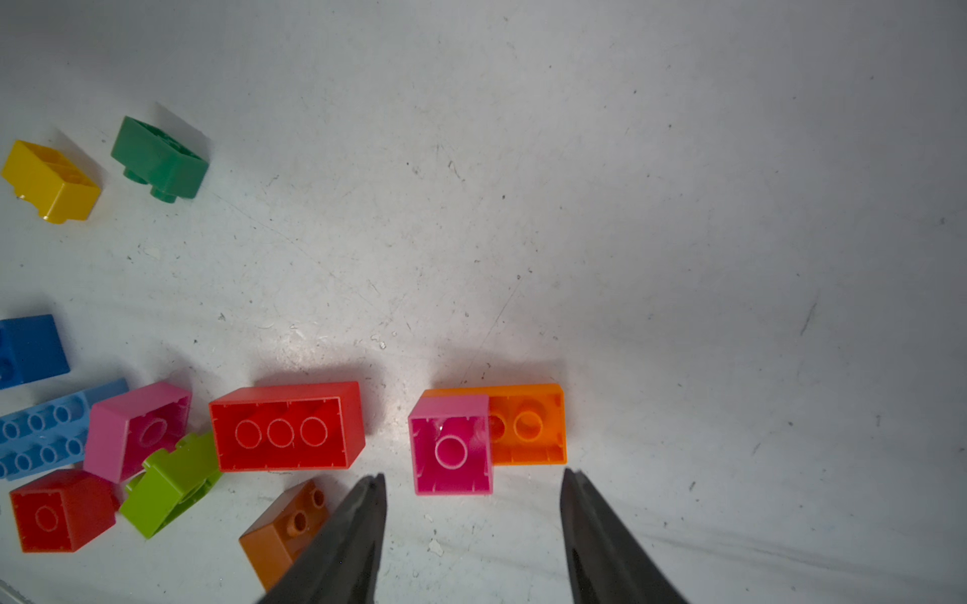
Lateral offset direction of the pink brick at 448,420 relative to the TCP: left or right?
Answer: Going by the photo, left.
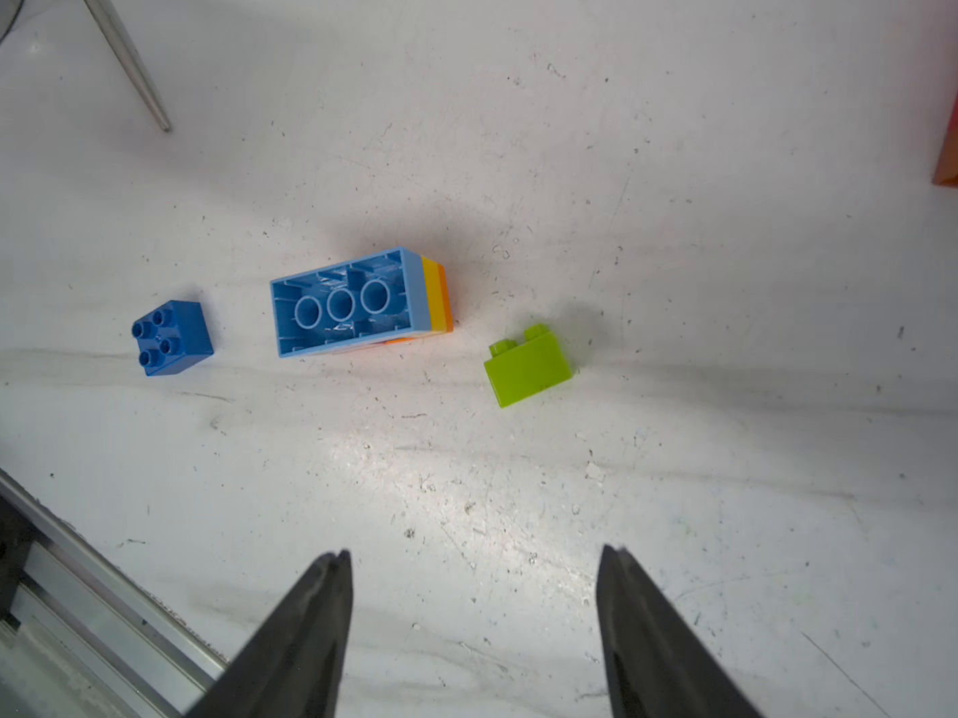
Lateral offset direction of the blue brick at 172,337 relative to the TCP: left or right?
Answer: Going by the photo, left.
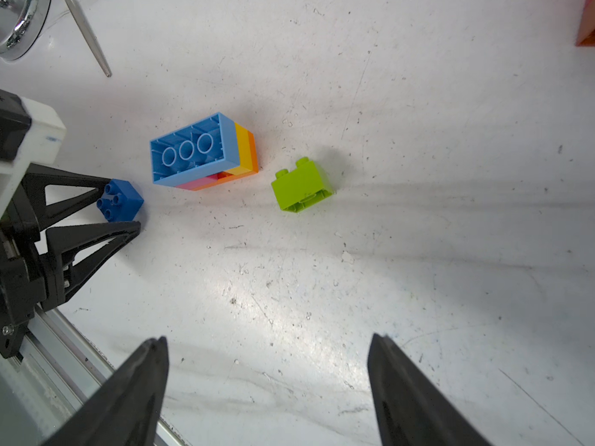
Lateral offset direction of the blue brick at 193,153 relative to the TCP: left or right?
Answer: Going by the photo, left.
